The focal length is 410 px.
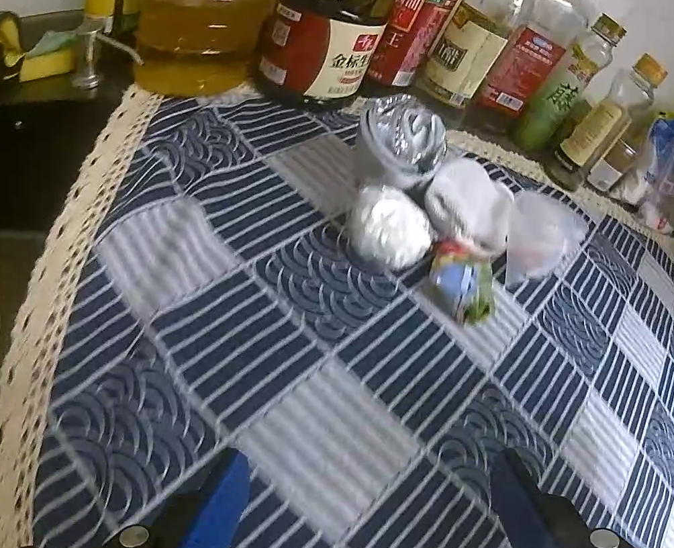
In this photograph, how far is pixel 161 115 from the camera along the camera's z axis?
30.7cm

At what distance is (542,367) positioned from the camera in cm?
27.1

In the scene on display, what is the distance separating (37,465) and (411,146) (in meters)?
0.273

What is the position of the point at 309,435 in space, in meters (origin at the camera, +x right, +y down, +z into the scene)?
(-0.015, 0.081, 0.200)

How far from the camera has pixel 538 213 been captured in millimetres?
271

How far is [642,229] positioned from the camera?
1.565 ft

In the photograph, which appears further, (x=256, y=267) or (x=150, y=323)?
(x=256, y=267)

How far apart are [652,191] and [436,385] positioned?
480mm

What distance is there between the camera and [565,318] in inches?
12.20

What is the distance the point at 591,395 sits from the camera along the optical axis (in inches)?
10.71

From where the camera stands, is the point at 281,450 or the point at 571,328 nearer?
the point at 281,450

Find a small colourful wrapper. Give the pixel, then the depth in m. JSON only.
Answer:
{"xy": [462, 284], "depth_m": 0.261}

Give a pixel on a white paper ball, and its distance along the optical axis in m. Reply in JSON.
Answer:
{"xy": [389, 223], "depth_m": 0.252}

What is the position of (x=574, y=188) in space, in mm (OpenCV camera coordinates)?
(281, -115, 436)

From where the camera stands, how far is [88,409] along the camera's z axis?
0.563 ft

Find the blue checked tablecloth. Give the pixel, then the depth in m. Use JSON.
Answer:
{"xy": [344, 398], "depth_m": 0.217}

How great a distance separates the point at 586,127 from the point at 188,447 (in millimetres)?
475

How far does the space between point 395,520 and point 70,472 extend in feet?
0.546

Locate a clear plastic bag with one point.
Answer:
(539,234)

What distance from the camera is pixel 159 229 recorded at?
0.242 metres

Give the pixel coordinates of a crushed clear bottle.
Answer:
(403, 138)

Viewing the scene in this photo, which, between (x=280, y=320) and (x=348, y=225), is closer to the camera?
(x=280, y=320)
